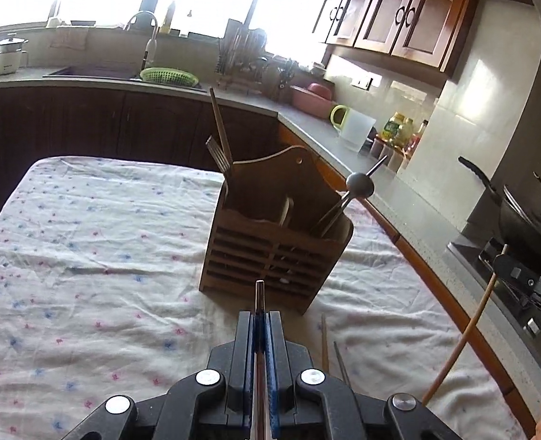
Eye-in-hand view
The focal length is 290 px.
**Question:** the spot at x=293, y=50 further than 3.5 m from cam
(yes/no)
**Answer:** No.

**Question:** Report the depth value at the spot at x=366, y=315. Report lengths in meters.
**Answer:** Around 0.417 m.

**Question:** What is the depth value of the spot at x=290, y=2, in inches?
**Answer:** Around 66.5 in.

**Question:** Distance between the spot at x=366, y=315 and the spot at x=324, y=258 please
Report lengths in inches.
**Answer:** Around 5.8 in.

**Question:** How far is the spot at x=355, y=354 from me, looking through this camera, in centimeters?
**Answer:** Around 34.6 cm.

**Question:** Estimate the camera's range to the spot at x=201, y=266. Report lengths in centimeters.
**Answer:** Around 40.6 cm.

